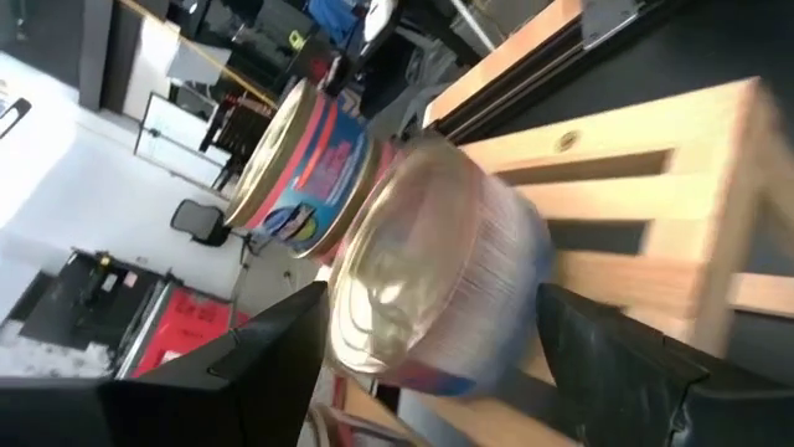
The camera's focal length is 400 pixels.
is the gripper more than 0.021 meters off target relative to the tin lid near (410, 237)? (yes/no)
No
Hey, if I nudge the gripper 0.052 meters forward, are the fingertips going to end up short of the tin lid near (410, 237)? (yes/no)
No
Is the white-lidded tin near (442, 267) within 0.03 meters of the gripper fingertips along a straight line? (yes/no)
Yes
